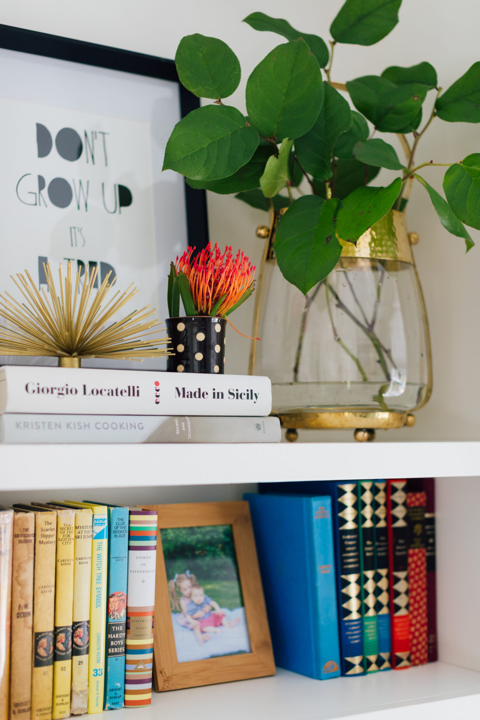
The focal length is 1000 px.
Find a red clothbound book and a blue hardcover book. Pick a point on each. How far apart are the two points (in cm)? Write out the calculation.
Red clothbound book: at (398, 573), depth ~ 113.0 cm
Blue hardcover book: at (115, 607), depth ~ 98.3 cm
Difference in the image plane ~ 30.2 cm
Depth difference = 113.0 - 98.3 = 14.7 cm
Total distance = sqrt(difference in the image plane**2 + depth difference**2) = sqrt(30.2**2 + 14.7**2) = 33.6 cm
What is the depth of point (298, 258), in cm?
99.6
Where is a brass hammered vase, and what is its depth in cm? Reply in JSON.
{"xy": [347, 335], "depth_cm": 107.2}
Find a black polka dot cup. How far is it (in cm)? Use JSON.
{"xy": [197, 344], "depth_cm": 99.7}
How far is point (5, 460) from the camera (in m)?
0.85
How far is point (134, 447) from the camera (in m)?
0.89
